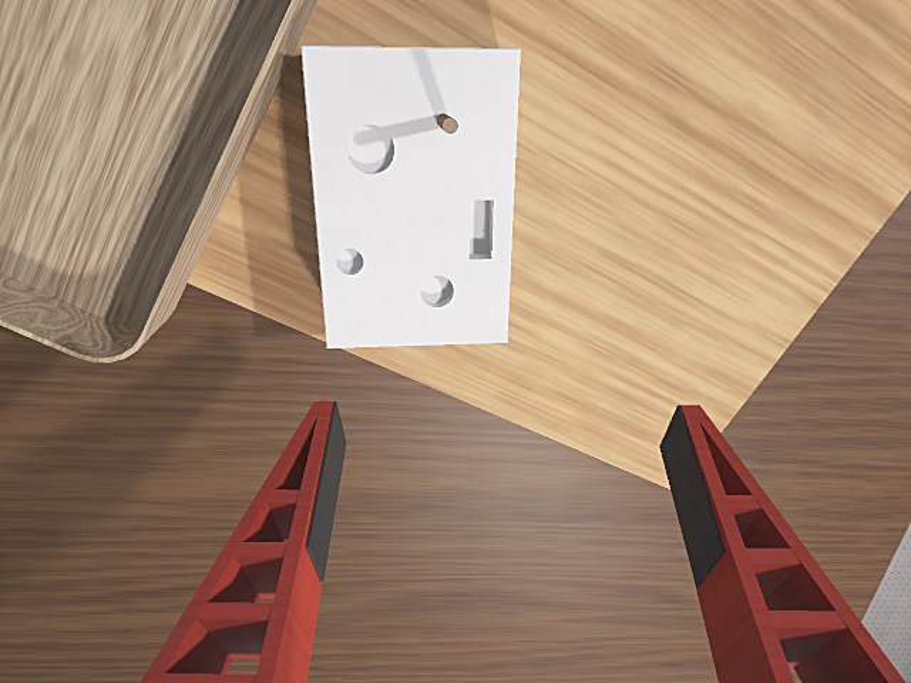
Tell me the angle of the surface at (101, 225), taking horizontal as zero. 0°
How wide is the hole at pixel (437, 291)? 14 millimetres
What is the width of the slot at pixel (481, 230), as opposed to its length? 9 millimetres
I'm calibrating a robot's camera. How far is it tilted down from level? 66°
